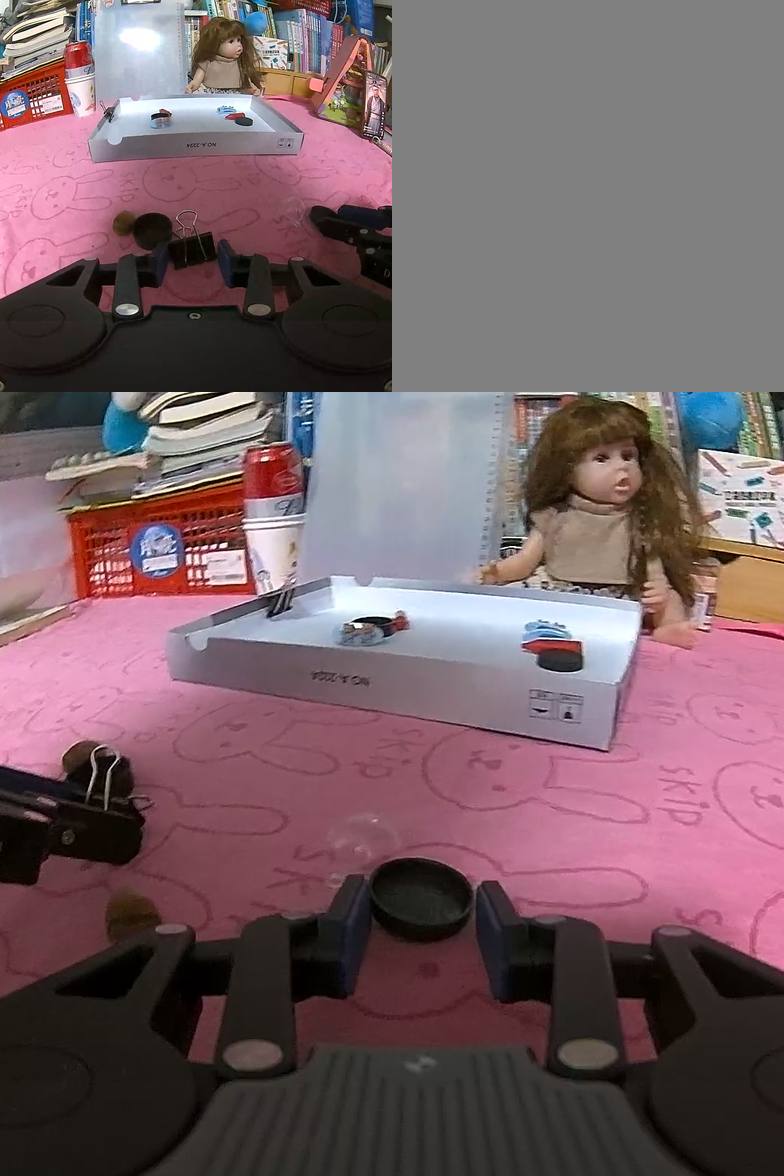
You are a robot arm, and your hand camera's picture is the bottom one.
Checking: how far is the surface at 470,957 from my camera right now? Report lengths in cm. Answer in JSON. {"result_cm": 16.2}
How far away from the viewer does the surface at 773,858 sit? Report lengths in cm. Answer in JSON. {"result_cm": 19.1}
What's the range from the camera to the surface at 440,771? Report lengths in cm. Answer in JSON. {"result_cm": 25.9}
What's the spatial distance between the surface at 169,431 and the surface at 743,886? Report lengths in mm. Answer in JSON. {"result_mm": 776}
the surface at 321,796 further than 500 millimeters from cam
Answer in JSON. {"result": false}
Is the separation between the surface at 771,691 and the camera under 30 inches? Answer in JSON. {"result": true}
